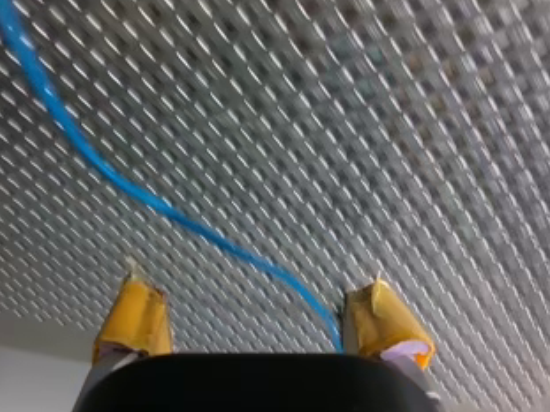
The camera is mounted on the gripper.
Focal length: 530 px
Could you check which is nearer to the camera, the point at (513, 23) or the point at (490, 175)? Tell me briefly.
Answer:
The closer one is the point at (513, 23).
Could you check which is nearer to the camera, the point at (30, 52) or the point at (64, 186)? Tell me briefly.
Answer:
The closer one is the point at (30, 52).
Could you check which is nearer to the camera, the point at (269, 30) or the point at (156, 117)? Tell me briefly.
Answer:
The closer one is the point at (269, 30).
